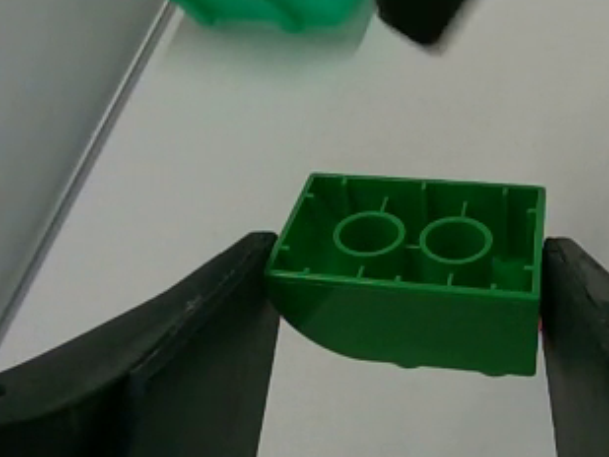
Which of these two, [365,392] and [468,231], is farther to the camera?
[365,392]

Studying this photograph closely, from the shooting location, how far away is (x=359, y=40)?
19.14 inches

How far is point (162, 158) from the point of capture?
0.56 meters

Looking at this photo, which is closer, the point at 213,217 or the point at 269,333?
the point at 269,333

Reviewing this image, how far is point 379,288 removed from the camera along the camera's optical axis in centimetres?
12.5

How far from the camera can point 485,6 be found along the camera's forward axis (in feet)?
1.42

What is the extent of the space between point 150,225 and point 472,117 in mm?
238

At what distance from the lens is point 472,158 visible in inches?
15.69

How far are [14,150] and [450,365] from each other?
564mm

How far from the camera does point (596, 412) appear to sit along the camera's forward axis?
0.300 ft

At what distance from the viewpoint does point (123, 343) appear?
0.324ft

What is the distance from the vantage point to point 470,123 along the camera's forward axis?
40.8 centimetres

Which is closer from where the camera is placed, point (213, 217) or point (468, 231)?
point (468, 231)

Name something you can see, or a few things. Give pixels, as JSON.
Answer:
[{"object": "green lego", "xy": [408, 280]}]

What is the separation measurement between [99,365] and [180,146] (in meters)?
0.47

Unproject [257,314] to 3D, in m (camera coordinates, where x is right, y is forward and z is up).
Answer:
(-0.008, 0.136, -0.014)

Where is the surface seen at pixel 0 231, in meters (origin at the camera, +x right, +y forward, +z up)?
(-0.231, 0.642, -0.001)

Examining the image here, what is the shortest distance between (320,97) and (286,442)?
0.21 m
